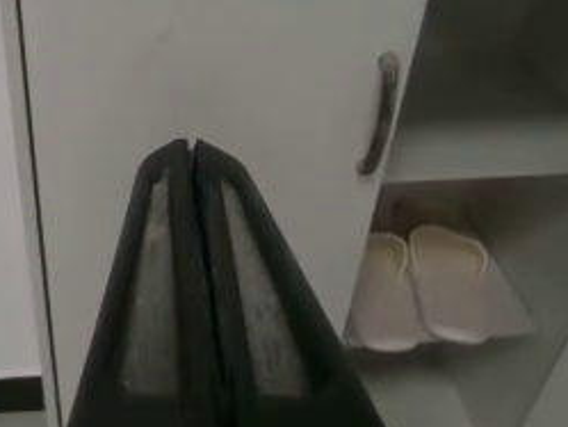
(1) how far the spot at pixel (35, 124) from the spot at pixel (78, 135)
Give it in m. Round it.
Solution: 0.03
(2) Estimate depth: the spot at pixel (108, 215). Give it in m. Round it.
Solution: 0.46
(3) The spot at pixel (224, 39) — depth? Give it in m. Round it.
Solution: 0.41
